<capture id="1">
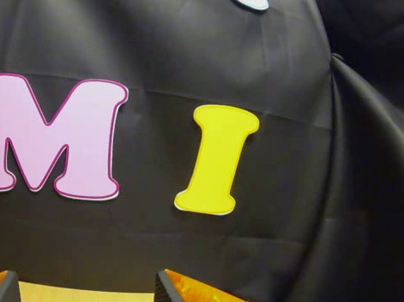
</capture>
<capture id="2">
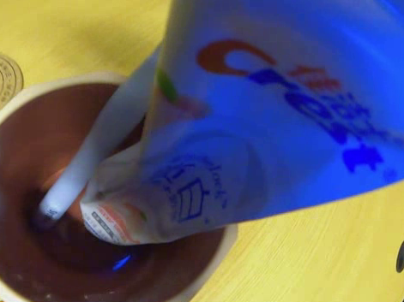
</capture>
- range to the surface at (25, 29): 202 millimetres
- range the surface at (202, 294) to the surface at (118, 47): 245 millimetres
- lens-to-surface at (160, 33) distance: 259 millimetres
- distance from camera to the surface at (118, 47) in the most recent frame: 231 millimetres
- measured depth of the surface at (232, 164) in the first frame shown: 670 millimetres
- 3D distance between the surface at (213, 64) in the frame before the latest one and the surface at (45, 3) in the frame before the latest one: 441 millimetres
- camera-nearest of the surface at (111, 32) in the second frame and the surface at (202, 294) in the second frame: the surface at (202, 294) in the second frame
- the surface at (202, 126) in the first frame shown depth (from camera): 641 millimetres
